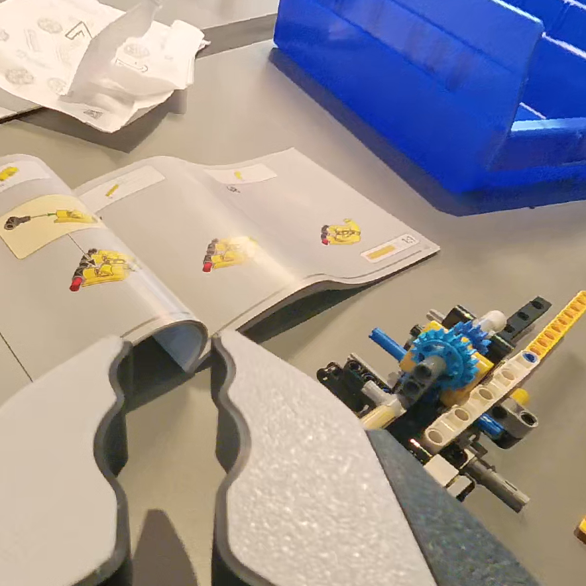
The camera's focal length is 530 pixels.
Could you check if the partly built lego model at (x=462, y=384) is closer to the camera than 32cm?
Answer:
Yes.
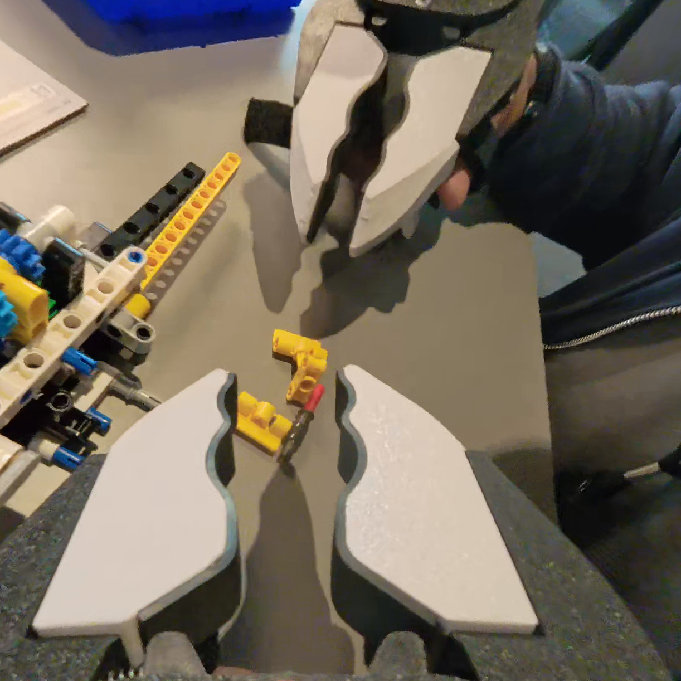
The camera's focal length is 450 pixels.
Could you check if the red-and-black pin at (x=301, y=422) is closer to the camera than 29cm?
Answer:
Yes.
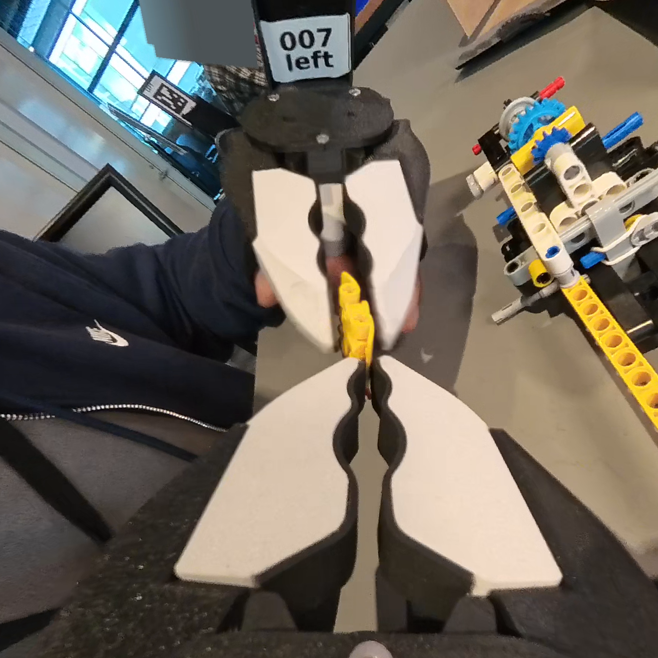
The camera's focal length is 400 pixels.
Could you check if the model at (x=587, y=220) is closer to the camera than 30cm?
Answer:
Yes.
